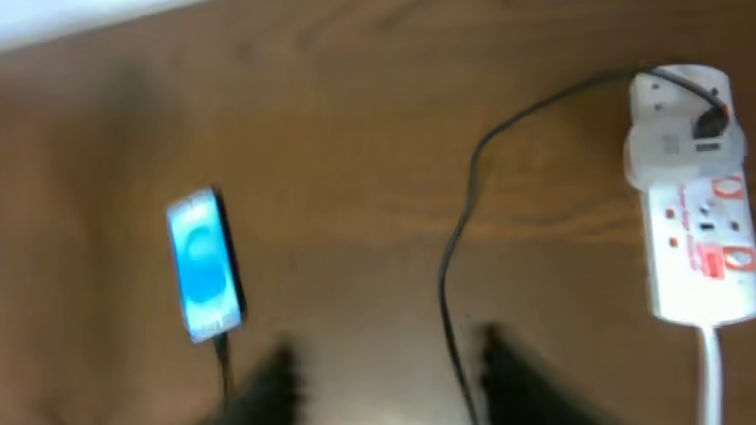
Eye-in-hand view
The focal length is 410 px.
Q1. Measure how far the phone is from the gripper's fingertips. (in centimetres) A rough figure will do. Number only.
A1. 40

